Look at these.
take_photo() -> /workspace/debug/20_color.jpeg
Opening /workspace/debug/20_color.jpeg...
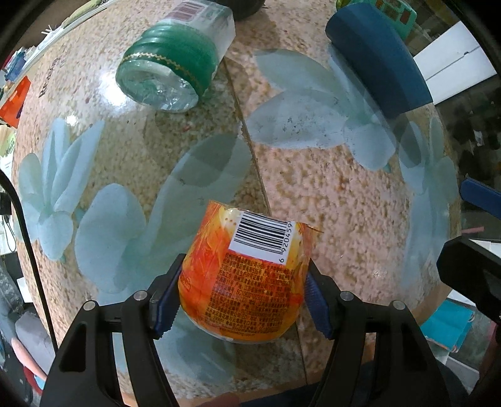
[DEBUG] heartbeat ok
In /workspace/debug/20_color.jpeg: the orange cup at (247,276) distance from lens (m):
0.068
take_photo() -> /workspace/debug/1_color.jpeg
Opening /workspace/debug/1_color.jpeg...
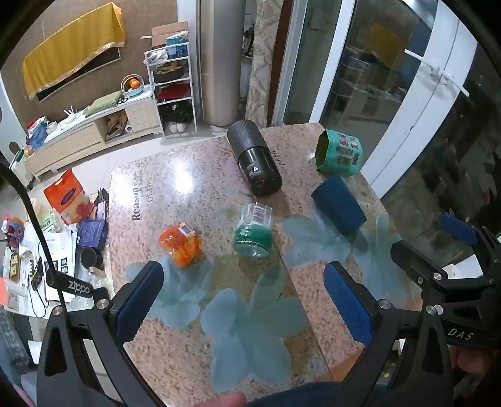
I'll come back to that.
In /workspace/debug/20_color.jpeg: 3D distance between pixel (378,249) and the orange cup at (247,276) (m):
0.141
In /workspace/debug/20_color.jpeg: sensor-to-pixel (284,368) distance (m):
0.133
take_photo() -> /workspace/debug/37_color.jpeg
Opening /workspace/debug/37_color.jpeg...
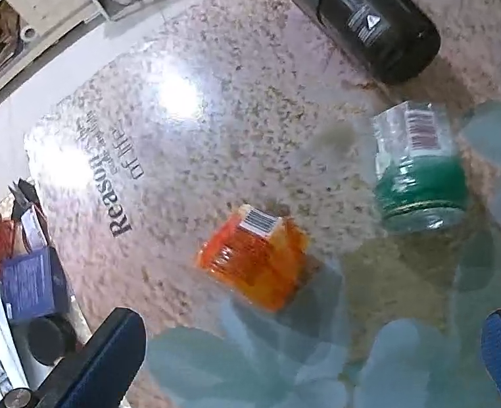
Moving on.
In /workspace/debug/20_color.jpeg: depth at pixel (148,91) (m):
0.097
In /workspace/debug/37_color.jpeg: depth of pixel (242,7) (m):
0.387
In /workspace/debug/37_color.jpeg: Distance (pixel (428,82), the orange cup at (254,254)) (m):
0.214
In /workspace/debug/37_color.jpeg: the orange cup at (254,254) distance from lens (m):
0.247
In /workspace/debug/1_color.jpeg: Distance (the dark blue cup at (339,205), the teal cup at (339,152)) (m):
0.129
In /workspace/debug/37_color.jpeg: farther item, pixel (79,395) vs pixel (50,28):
pixel (50,28)
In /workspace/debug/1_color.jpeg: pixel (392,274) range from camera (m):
0.329
